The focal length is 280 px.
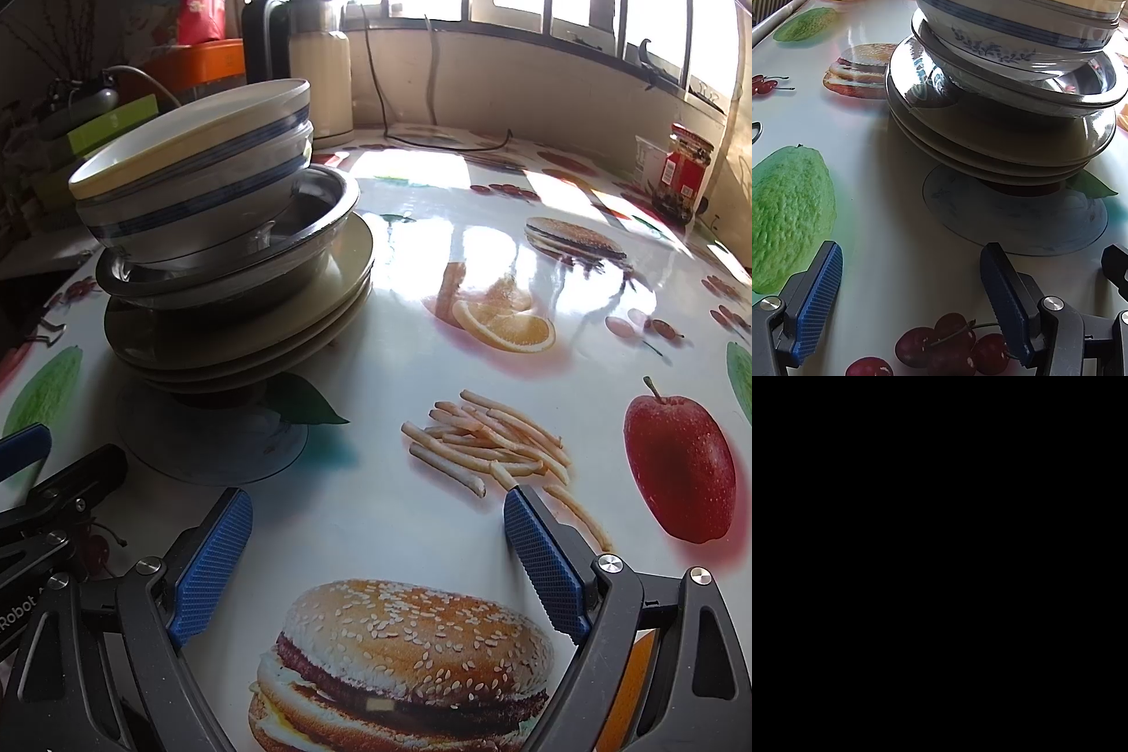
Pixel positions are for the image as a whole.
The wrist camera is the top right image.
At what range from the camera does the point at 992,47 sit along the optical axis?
0.103 meters

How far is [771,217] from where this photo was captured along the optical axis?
0.421 ft

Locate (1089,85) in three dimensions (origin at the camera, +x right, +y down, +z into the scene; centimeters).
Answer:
(9.1, -5.9, 14.5)

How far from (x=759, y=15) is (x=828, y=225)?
0.328 m

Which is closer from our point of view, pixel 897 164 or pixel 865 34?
pixel 897 164

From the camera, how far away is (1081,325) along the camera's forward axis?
68 millimetres

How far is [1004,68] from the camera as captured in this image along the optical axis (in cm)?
11.4

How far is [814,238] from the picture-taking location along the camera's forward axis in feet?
0.413

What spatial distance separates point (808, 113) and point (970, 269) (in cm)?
14.4

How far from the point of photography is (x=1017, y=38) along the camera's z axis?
94 mm

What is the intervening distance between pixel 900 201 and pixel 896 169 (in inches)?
0.82

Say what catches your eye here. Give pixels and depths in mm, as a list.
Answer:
- flat round pale disc (1016, 216): 143 mm

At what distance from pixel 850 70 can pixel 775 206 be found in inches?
5.01

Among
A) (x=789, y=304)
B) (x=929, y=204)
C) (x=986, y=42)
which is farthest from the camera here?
(x=929, y=204)

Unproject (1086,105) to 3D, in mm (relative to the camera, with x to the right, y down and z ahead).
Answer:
(64, -35, 106)

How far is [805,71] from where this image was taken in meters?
0.201

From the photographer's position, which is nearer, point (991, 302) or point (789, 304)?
point (789, 304)

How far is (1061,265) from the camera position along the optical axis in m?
0.130
